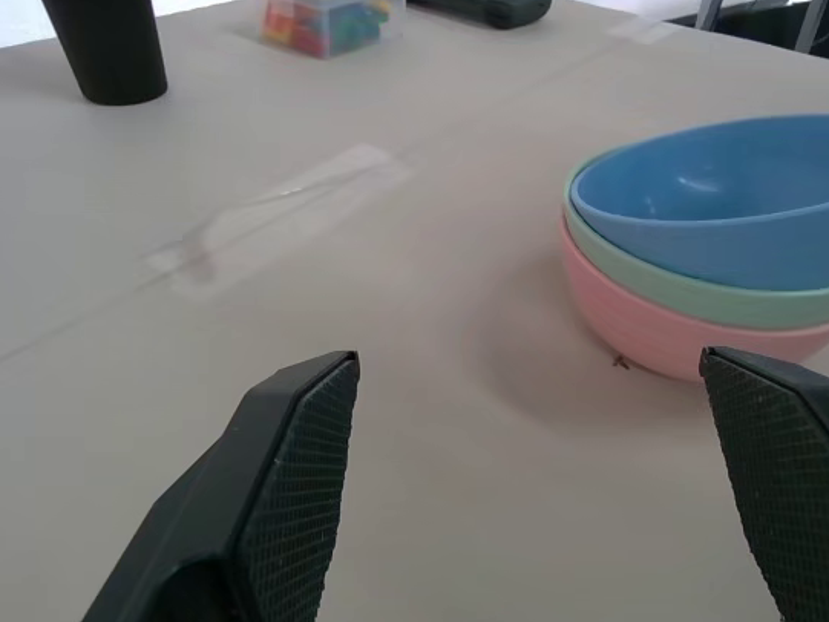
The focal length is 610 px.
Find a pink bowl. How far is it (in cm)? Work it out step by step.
Pixel: (658, 337)
Endpoints: (571, 286), (815, 352)
Span in the image = sqrt((815 - 571)^2 + (352 - 286)^2) = 253 px
Real span: about 9.7 cm
Depth = focal length * real span / span in the image = 610 * 9.7 / 253 = 23.4 cm
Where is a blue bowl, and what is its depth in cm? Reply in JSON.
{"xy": [730, 230], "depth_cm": 19.9}
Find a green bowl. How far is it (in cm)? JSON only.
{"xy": [702, 299], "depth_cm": 21.2}
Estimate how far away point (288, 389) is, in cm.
7.9
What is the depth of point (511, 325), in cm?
29.2
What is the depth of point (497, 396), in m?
0.257
